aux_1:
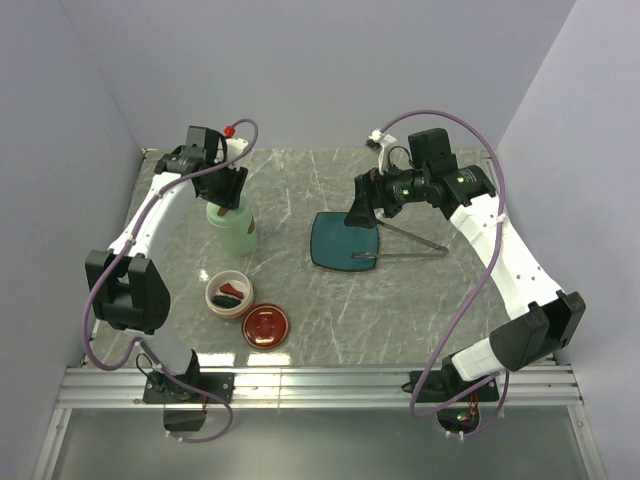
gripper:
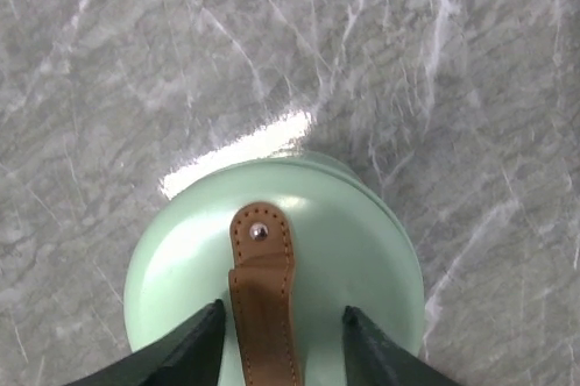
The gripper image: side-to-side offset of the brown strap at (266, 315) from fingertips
left: 5 mm

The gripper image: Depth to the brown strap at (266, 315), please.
142 mm

